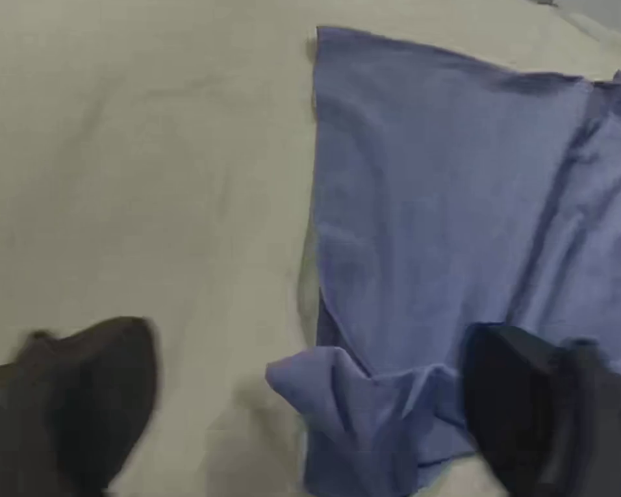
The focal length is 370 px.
Pixel (403,349) is at a depth of 18.2 centimetres.
Comparing how far pixel (491,112) and pixel (245,172) are from the camera, the farther is pixel (491,112).
Out of pixel (228,9) and pixel (260,178), closest to the camera is pixel (260,178).
The vector from pixel (551,219) to pixel (228,9) has a length of 43.0 centimetres.
Looking through the camera, pixel (252,146) is about 24.2 centimetres away.
The estimated distance from pixel (245,172) to pixel (403,349) is 14.0 centimetres.
